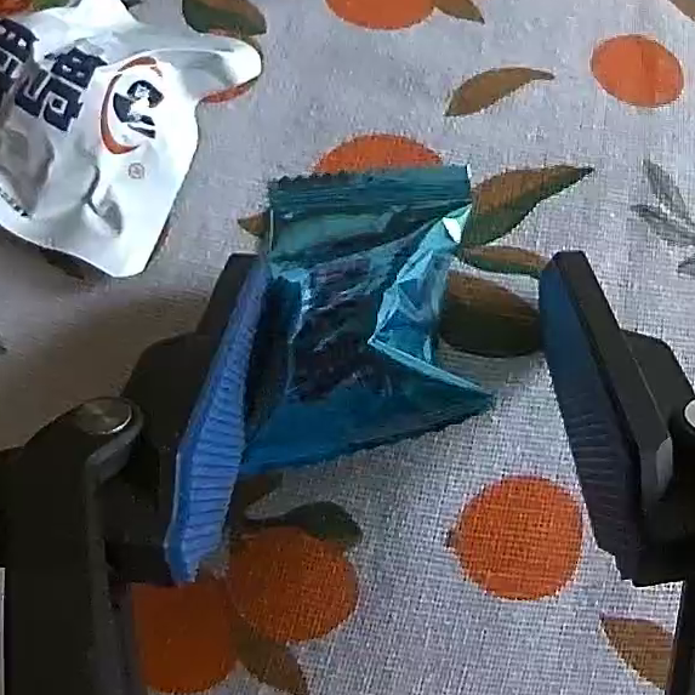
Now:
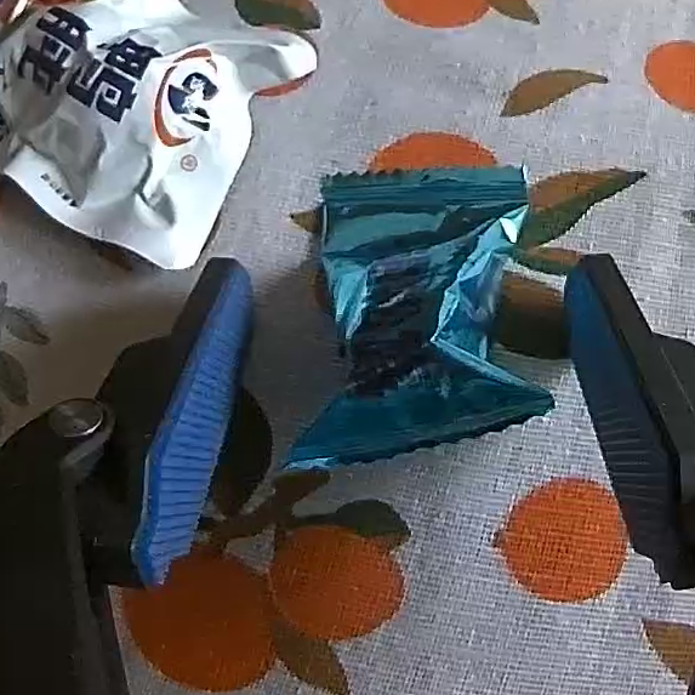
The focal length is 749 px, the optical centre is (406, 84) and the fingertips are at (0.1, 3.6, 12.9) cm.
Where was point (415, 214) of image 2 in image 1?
[361, 215]
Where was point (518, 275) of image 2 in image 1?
[464, 275]
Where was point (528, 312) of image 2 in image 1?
[482, 311]
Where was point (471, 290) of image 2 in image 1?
[412, 290]
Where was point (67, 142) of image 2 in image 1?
[17, 153]
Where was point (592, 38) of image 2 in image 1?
[538, 35]
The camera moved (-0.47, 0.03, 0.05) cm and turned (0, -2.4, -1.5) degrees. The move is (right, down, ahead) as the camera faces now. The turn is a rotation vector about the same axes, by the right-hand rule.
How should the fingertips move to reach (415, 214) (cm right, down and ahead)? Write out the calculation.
Same point in image 1: (361, 215)
Lens distortion: small
With the camera's turn undone = (361, 215) rotated by (0, 2.4, 1.5) degrees = (389, 214)
Parallax in x = 389 - 415 = -26 px
Pixels from centre = 389 - 406 = -17 px
Depth = (focal length * move right - pixels from centre * move ahead) / parallax = (749 * (-0.47) - (-17) * 0.05) / (-26) = (-352.03 - (-0.85)) / (-26) = -351.18 / (-26) = 13.5 cm
Right of the camera = (x - centre x) * depth / focal length = (415 - 406) * 13.5 / 749 = 0.2 cm
Down from the camera = (y - centre y) * depth / focal length = (214 - 84) * 13.5 / 749 = 2.3 cm
Offset = (right, down, depth) - fingertips = (0.2, 2.3, 13.5) - (0.1, 3.6, 12.9) = (0.1, -1.3, 0.6) cm
Is that point where the fingertips would close? maybe
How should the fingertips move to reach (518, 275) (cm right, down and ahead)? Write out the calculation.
Same point in image 1: (464, 275)
Lens distortion: small
With the camera's turn undone = (464, 275) rotated by (0, 2.4, 1.5) degrees = (491, 278)
Parallax in x = 491 - 518 = -27 px
Pixels from centre = 491 - 406 = 85 px
Depth = (focal length * move right - pixels from centre * move ahead) / parallax = (749 * (-0.47) - 85 * 0.05) / (-27) = (-352.03 - 4.25) / (-27) = -356.28 / (-27) = 13.2 cm
Right of the camera = (x - centre x) * depth / focal length = (518 - 406) * 13.2 / 749 = 2.0 cm
Down from the camera = (y - centre y) * depth / focal length = (275 - 84) * 13.2 / 749 = 3.4 cm
Offset = (right, down, depth) - fingertips = (2.0, 3.4, 13.2) - (0.1, 3.6, 12.9) = (1.9, -0.2, 0.3) cm
Is that point where the fingertips would close? yes
